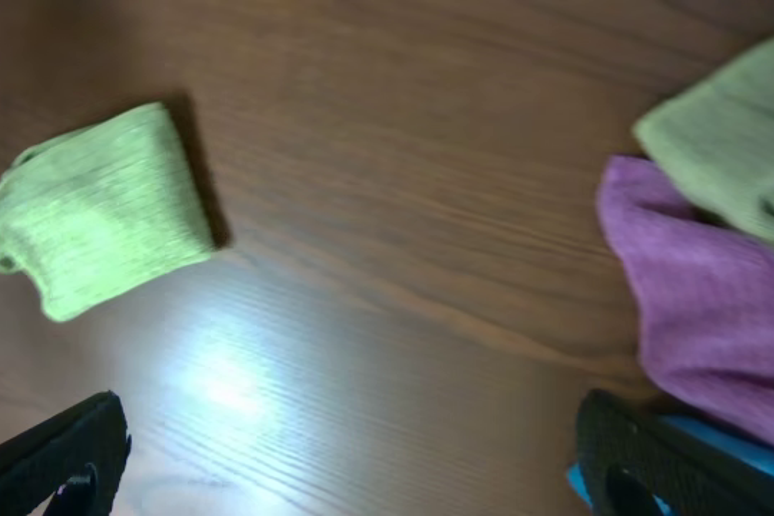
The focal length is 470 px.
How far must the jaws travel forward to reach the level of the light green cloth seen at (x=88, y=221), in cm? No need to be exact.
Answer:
24 centimeters
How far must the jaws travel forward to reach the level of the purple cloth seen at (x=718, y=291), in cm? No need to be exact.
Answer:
16 centimeters
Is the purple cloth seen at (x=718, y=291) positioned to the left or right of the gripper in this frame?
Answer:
Right
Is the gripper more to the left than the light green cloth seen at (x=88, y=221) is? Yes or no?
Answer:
No
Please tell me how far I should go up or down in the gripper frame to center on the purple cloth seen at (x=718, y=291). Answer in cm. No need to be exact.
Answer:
6 centimeters down
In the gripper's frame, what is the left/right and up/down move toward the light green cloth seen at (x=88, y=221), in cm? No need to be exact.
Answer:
18 centimeters to the left, 4 centimeters down
